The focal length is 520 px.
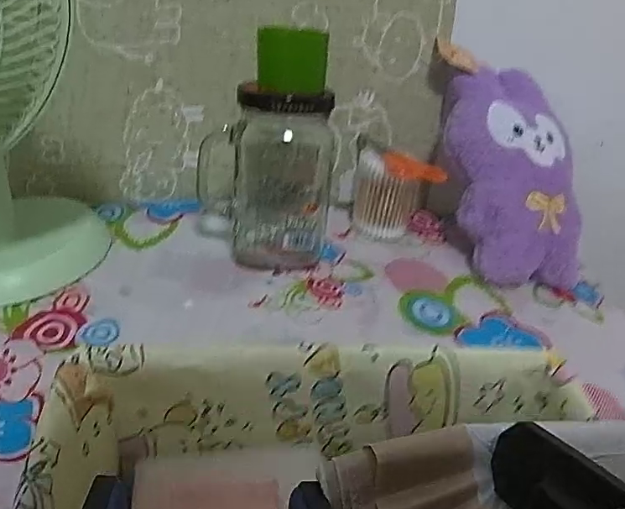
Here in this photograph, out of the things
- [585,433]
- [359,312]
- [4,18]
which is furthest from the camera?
[359,312]

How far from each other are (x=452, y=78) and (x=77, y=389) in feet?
1.51

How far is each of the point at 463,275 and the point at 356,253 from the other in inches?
3.86

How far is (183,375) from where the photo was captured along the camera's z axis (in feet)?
0.54

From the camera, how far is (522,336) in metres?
0.38

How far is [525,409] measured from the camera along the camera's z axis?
20.0 centimetres

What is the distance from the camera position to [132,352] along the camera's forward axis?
0.528ft

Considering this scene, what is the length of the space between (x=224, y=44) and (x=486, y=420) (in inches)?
15.73

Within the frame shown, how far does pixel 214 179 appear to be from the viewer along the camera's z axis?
0.50 m

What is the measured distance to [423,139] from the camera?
536 millimetres

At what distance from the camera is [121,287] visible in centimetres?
37.1

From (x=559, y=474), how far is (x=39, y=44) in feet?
1.01

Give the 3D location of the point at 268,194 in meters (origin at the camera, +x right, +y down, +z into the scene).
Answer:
(-0.031, -0.045, 0.383)

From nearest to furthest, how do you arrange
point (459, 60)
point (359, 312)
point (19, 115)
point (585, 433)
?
1. point (585, 433)
2. point (19, 115)
3. point (359, 312)
4. point (459, 60)

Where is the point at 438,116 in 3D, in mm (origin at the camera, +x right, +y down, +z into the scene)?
(136, -148, 527)

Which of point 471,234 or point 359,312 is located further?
point 471,234

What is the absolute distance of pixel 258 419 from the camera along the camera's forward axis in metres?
0.18

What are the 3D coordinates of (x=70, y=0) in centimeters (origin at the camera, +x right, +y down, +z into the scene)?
(-12.6, -15.3, 24.7)

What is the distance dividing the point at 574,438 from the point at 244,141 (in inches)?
12.23

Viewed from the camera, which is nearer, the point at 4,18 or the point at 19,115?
the point at 4,18

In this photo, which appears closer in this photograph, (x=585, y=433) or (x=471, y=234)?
(x=585, y=433)

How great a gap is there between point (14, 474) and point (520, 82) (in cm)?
54.6

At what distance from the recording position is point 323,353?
0.18 metres
